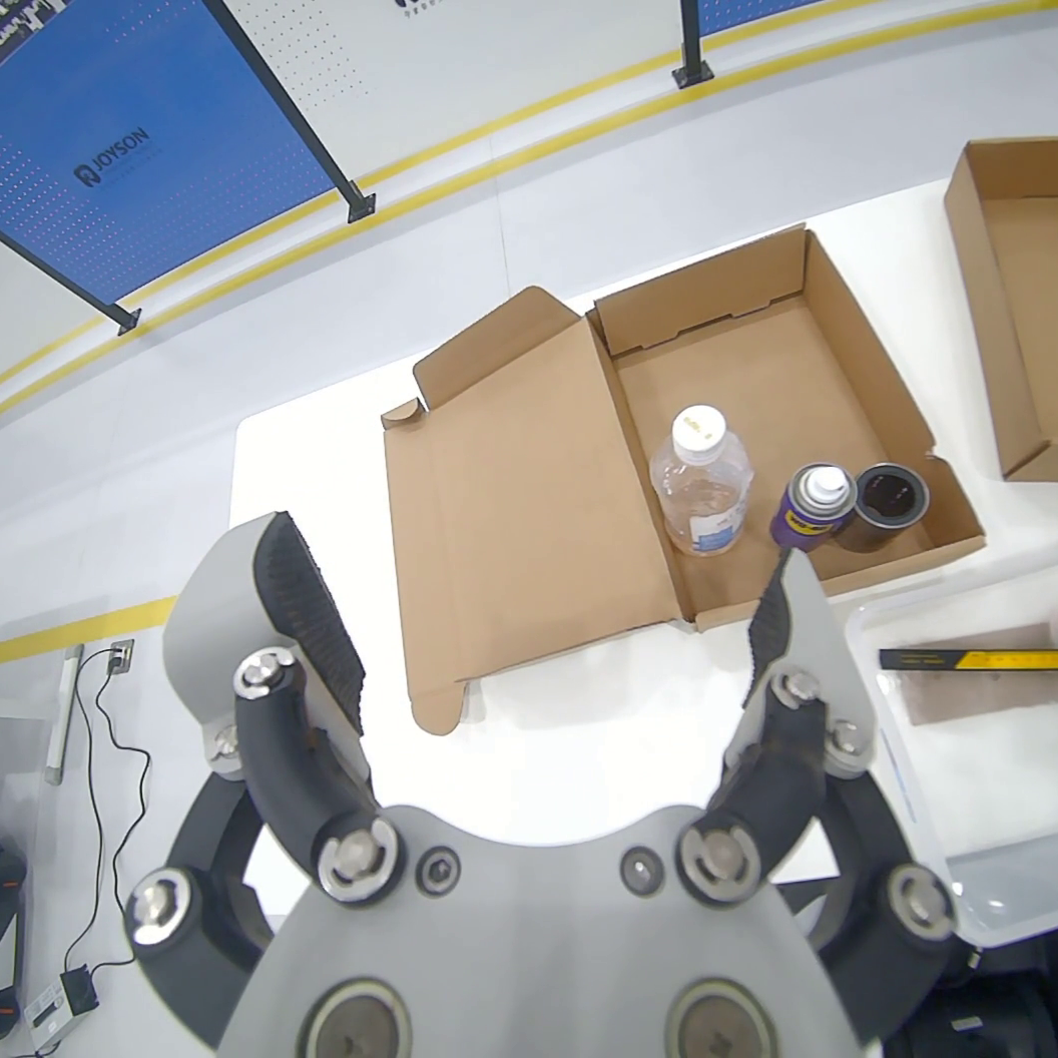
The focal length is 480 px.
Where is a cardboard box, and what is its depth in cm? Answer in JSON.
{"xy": [526, 519], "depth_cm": 44.8}
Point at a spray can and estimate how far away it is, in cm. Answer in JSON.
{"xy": [820, 494], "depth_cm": 32.0}
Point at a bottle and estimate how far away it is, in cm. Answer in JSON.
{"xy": [699, 472], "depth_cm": 29.6}
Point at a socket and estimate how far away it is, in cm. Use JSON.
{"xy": [121, 659], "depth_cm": 163.1}
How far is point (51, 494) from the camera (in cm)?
211.8
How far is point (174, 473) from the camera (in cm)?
187.9
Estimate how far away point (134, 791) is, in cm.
144.4
